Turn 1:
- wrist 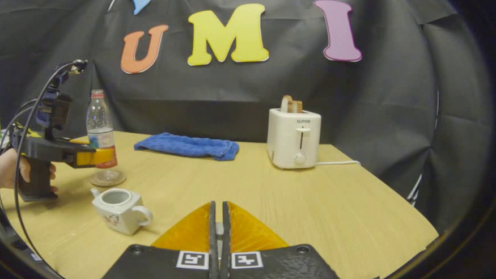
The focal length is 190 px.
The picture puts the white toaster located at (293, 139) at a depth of 0.443 m.
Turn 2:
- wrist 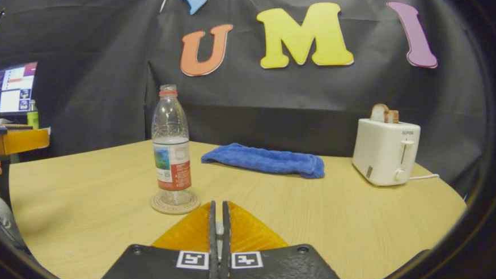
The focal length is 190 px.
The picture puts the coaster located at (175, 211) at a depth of 0.257 m.
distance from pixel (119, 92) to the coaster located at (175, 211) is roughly 1.010 m
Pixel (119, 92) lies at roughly 0.864 m from the camera.
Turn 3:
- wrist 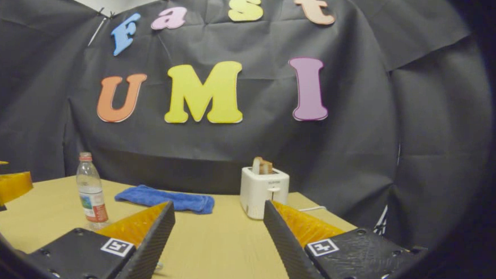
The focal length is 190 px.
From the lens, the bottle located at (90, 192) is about 0.267 m away.
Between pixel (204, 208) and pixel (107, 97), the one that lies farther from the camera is pixel (107, 97).
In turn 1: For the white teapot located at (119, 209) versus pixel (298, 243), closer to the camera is the white teapot located at (119, 209).
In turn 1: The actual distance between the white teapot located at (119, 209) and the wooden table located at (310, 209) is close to 0.295 m.
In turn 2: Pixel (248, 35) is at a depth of 0.657 m.
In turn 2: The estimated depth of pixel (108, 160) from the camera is 0.451 m.
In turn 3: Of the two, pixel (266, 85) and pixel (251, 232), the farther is pixel (266, 85).
